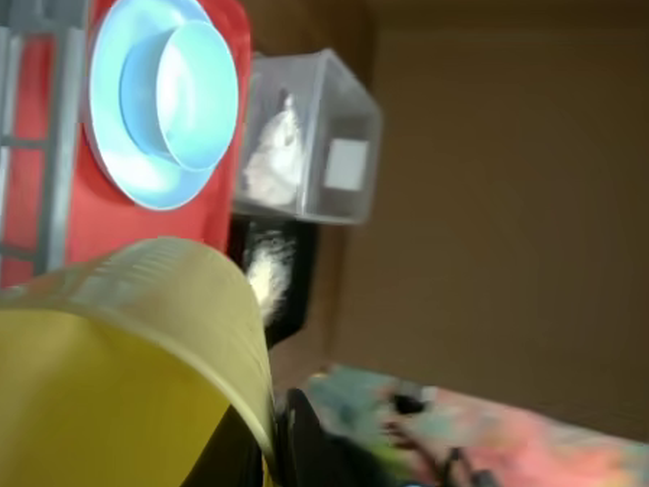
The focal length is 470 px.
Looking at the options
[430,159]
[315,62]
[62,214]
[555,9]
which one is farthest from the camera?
[430,159]

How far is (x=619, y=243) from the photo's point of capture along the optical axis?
94.0 cm

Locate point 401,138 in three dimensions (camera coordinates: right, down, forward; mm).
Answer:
(167, -234, 1066)

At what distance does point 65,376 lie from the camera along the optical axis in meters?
0.132

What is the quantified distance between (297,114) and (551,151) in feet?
1.982

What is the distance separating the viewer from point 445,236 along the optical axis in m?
1.036

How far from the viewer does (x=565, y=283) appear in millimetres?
970

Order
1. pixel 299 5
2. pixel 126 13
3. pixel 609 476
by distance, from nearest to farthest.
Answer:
pixel 126 13 < pixel 299 5 < pixel 609 476

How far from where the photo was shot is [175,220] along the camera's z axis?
0.451m

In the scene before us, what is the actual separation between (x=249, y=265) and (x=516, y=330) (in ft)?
2.091

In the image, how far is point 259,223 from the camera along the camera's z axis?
0.630 metres

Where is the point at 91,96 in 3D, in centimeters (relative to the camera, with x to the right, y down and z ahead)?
(-16.3, -10.4, 31.3)

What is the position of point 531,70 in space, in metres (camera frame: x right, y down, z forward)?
(0.404, -0.342, 0.970)

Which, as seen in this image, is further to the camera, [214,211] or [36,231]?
[214,211]

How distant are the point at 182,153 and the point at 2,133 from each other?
0.190 metres

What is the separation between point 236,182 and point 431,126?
0.628m

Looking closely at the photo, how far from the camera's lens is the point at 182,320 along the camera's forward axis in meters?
0.090

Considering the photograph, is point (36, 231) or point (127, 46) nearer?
point (36, 231)

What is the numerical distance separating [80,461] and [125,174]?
28.6cm

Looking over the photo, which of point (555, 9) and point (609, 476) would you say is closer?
point (555, 9)

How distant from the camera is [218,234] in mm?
516

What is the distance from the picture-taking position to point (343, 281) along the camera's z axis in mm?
1108

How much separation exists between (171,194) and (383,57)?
2.609ft
